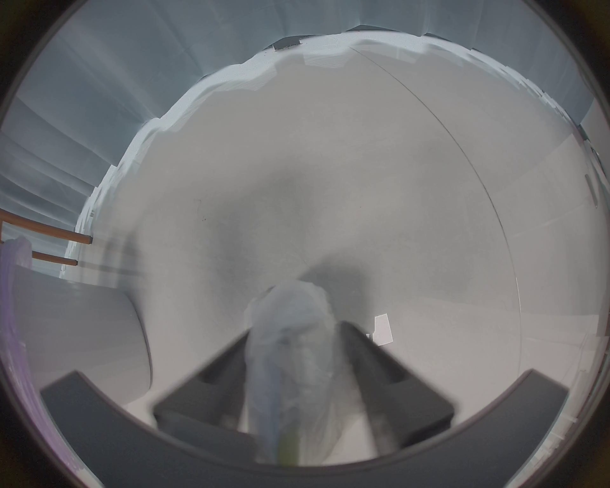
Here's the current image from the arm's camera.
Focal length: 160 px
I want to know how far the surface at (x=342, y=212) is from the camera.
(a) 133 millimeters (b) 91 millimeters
(a)

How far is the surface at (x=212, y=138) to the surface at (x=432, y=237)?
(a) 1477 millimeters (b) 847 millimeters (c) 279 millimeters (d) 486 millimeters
(c)

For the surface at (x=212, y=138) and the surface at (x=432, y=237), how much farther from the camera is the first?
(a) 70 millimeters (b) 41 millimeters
(a)

